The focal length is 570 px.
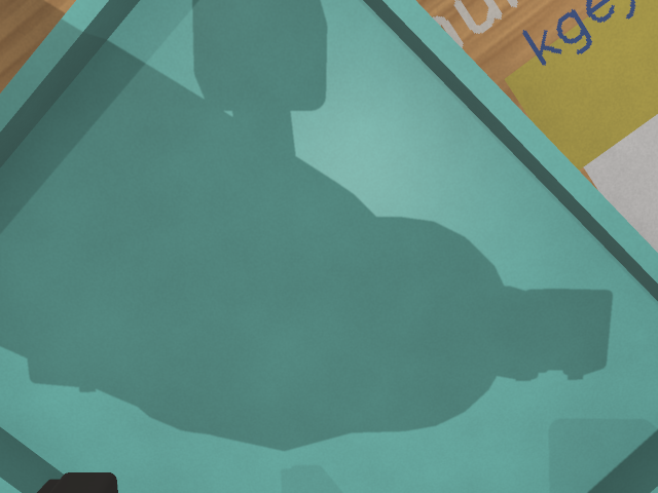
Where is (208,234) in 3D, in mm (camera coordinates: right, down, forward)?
(-34, -3, 162)

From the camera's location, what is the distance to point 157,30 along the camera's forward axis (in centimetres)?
15.1

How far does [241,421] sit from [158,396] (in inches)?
1.01

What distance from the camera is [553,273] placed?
168 millimetres

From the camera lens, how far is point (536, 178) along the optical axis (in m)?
0.16

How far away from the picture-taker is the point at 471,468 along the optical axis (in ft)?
0.59

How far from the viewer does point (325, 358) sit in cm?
17.1

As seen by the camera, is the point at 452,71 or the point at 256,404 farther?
the point at 256,404

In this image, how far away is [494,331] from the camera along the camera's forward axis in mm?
171

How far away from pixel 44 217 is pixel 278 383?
8.2cm

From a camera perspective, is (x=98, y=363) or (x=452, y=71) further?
(x=98, y=363)

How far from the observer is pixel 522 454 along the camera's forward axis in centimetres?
17.9

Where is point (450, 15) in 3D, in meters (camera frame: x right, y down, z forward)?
(0.033, -0.063, 0.155)

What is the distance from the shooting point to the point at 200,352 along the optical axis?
17.0cm

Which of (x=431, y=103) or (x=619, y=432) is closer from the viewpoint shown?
(x=431, y=103)

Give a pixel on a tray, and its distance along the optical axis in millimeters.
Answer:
(291, 274), 166 millimeters

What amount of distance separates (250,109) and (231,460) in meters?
0.11
